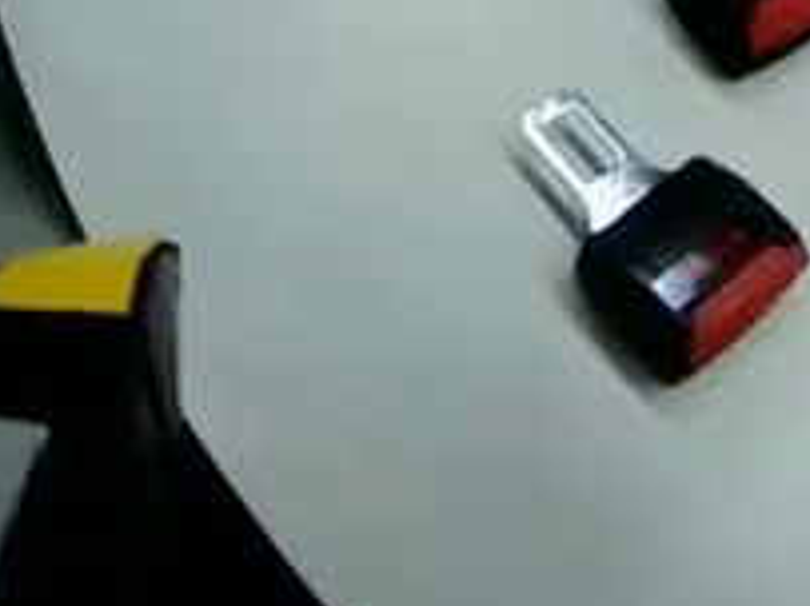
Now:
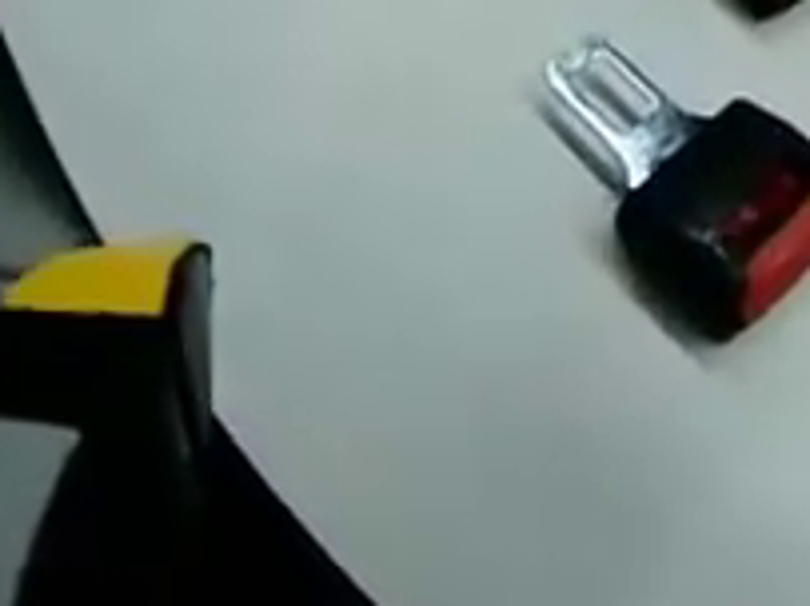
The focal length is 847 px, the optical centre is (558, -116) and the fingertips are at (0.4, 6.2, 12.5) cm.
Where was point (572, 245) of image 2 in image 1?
[537, 287]
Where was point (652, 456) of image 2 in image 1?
[607, 495]
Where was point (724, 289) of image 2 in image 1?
[672, 335]
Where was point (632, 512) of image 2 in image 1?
[579, 542]
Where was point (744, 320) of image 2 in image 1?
[691, 367]
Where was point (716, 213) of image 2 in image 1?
[667, 263]
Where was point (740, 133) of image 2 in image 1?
[697, 188]
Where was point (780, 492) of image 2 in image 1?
[729, 536]
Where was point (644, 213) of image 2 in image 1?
[602, 259]
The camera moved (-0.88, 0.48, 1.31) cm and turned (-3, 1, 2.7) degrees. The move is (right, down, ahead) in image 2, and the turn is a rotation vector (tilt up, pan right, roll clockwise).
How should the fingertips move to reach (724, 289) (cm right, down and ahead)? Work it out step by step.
In image 1: (672, 335)
Lens distortion: significant, but it mostly cancels in the depth
With the camera's turn undone = (672, 335) rotated by (3, -1, -2.7) degrees = (674, 273)
Disparity in x = 674 − 724 = -50 px
Pixels from centre = 674 − 558 = 116 px
Depth = (focal length × move right − pixels from centre × move ahead) ÷ disparity = (847 × (-0.88) − 116 × 1.31) ÷ (-50) = (-745.36 − 151.96) ÷ (-50) = -897.32 ÷ (-50) = 17.9 cm
Right of the camera ≈ 3.9 cm
Down from the camera ≈ 9.5 cm
Offset = (right, down, depth) − fingertips = (3.9, 9.5, 17.9) − (0.4, 6.2, 12.5) = (3.5, 3.3, 5.4) cm
Between the fingers? no
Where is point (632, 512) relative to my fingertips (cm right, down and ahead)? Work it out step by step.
In image 1: (579, 542)
Lens distortion: too large to triangulate
Estimated depth ≈ 16.2 cm
Right of the camera ≈ 1.8 cm
Down from the camera ≈ 15.1 cm
Offset = (right, down, depth) − fingertips = (1.8, 15.1, 16.2) − (0.4, 6.2, 12.5) = (1.4, 8.9, 3.7) cm
Between the fingers? no
